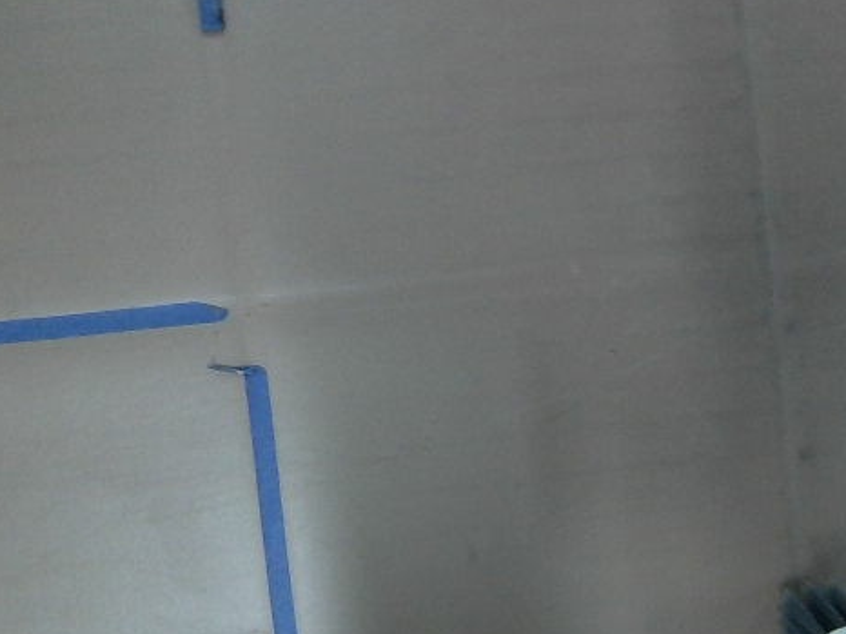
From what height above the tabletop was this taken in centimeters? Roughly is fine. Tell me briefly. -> The camera is at 38 cm.
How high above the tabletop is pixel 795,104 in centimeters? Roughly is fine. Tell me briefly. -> It's 0 cm up.
